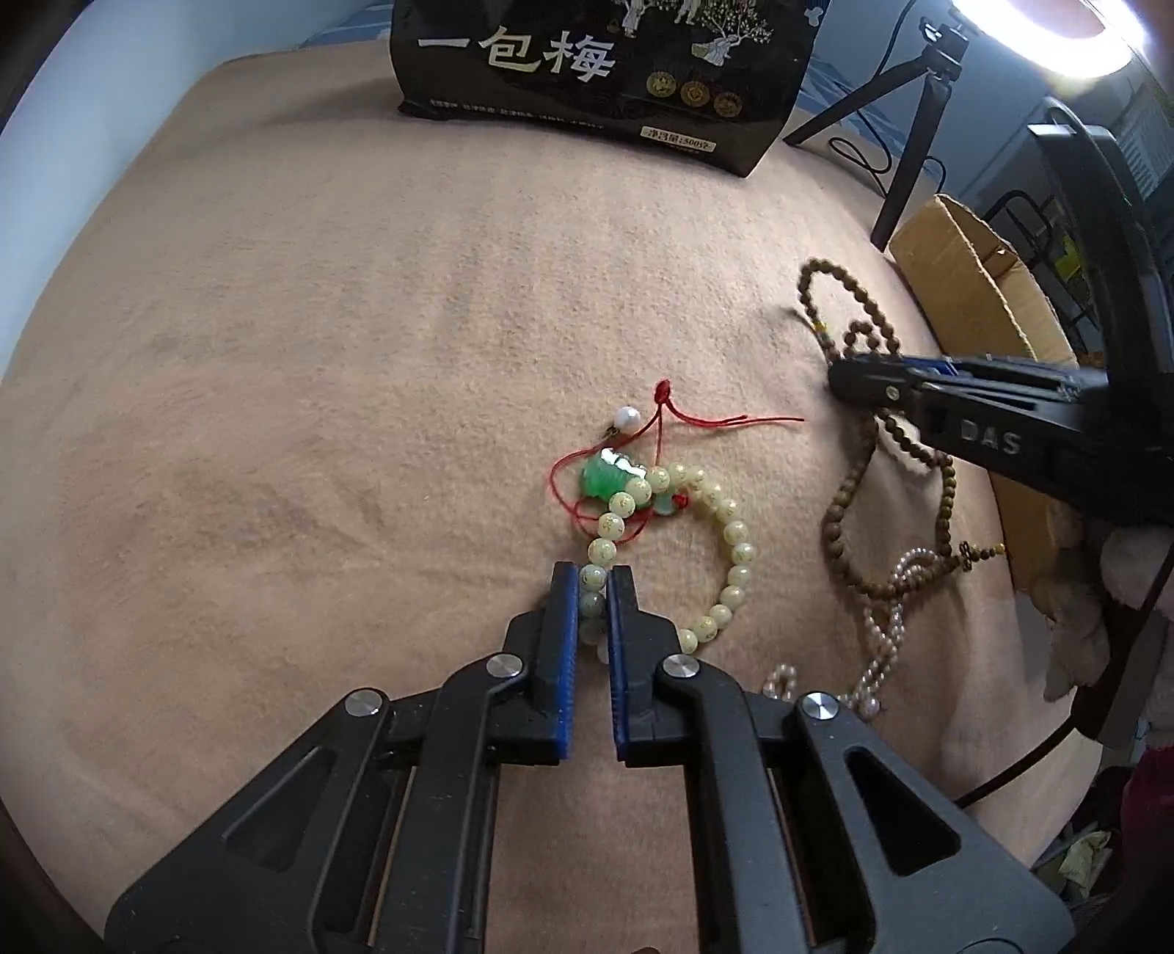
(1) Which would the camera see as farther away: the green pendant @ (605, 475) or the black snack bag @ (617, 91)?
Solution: the black snack bag
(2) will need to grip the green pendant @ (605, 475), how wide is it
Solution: 1.8 cm
